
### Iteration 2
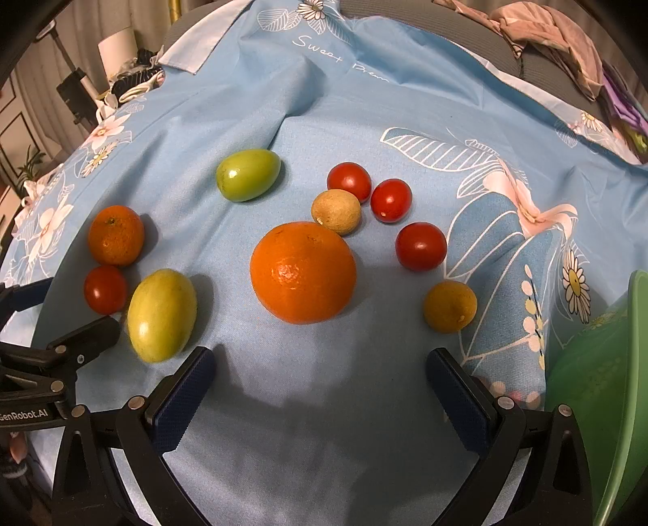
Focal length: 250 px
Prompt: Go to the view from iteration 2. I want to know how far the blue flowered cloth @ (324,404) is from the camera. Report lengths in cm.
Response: The blue flowered cloth @ (324,404) appears at a camera distance of 9.9 cm.

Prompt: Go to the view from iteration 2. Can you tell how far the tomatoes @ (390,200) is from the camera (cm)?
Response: Looking through the camera, the tomatoes @ (390,200) are about 13.5 cm away.


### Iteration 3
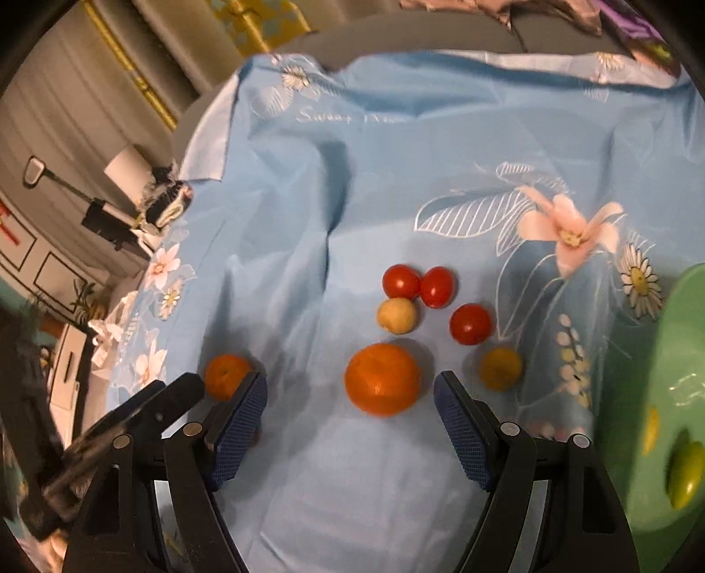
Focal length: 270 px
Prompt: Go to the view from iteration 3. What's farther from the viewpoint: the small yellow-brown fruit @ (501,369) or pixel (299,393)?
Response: Of the two, the small yellow-brown fruit @ (501,369) and pixel (299,393), the farther is pixel (299,393).


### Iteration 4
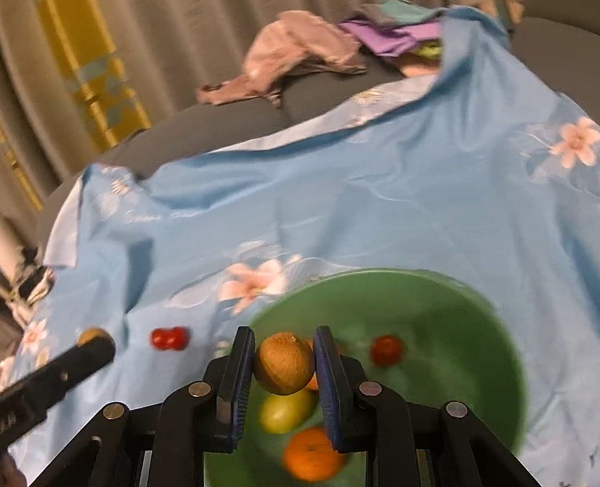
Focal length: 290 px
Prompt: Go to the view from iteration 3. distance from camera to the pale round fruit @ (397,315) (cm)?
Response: The image puts the pale round fruit @ (397,315) at a depth of 17.8 cm.

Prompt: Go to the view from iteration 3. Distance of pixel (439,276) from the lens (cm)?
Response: Pixel (439,276) is at a depth of 17.9 cm.

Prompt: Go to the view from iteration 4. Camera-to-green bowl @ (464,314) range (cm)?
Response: The green bowl @ (464,314) lies at roughly 17.3 cm from the camera.

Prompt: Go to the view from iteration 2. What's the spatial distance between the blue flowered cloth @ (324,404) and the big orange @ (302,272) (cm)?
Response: The 3D distance between the blue flowered cloth @ (324,404) and the big orange @ (302,272) comes to 5.9 cm.

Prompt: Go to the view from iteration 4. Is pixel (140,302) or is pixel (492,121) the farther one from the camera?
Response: For pixel (140,302) versus pixel (492,121), the deeper object is pixel (492,121).

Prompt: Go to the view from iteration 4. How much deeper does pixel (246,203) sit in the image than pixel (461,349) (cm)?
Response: The camera's distance to pixel (246,203) is greater than its distance to pixel (461,349) by 36.6 cm.

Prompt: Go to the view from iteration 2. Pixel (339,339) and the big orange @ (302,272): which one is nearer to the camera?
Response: Of pixel (339,339) and the big orange @ (302,272), the lower depth value goes to the big orange @ (302,272).

